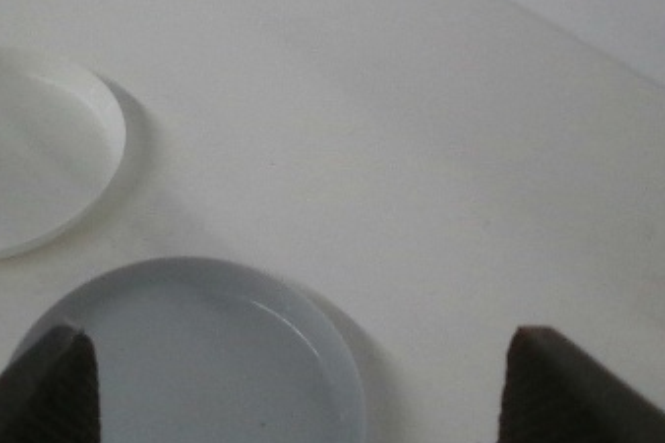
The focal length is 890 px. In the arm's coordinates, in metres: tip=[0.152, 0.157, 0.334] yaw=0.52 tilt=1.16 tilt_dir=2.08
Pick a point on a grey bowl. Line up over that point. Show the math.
Grey bowl: at (201, 377)
Going straight down, the gripper lands: below the picture
Gap right in the picture ≈ -0.025 m
Gap up in the picture ≈ 0.201 m
Picture right, in the arm's axes = (cos(yaw), sin(yaw)) = (cos(0.52), sin(0.52)) = (0.868, 0.497)
Picture up, in the arm's axes = (-sin(yaw), cos(yaw)) = (-0.497, 0.868)
Move = gap right × picture right + gap up × picture up = -0.025 × (0.868, 0.497) + 0.201 × (-0.497, 0.868) = (-0.122, 0.162) m
Target = tip + move = (0.152, 0.157) + (-0.122, 0.162) = (0.030, 0.319) m
Distance to move = √((-0.122)² + 0.162²) = 0.203 m
Already lined up (within 0.02 m)? 0.203 ≥ 0.02, so no
